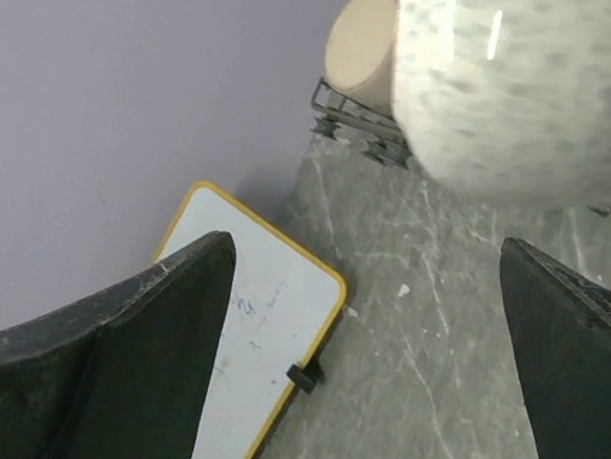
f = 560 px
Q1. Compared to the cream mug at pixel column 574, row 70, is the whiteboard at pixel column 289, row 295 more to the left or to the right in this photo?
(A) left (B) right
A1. A

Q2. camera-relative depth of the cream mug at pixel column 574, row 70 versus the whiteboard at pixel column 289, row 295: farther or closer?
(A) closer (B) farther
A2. A

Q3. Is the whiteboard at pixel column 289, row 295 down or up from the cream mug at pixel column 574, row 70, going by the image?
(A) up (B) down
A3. B

